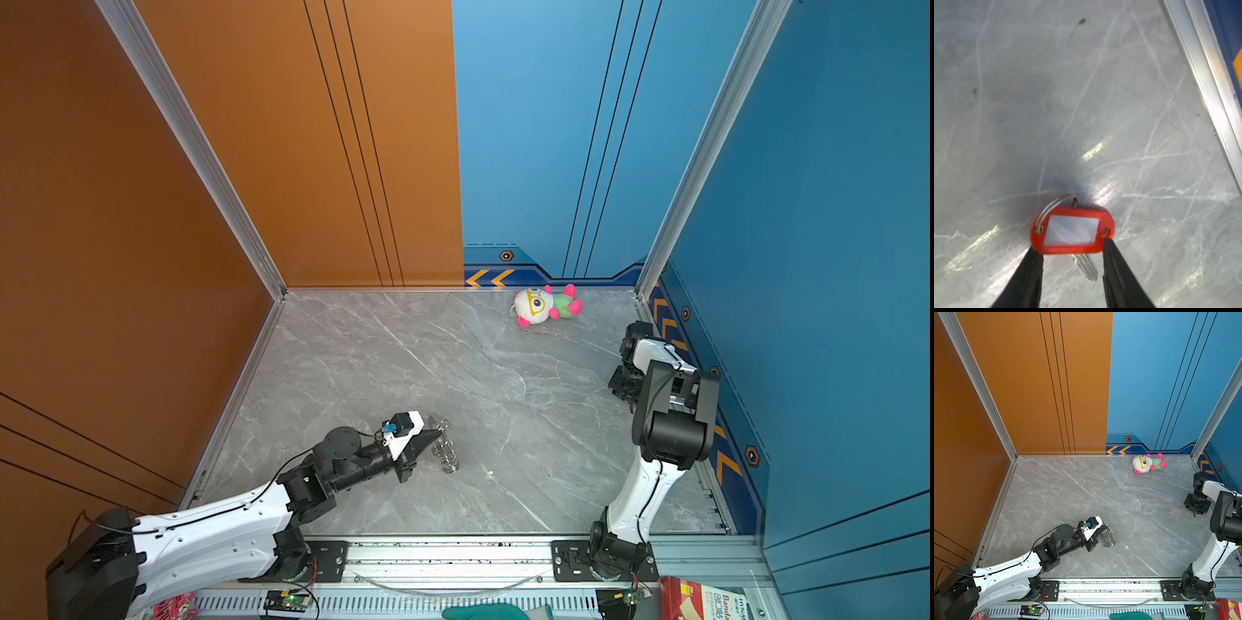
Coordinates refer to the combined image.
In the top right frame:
Operator: what depth is the red key seen at [1071, 230] at
Robot: 9 cm
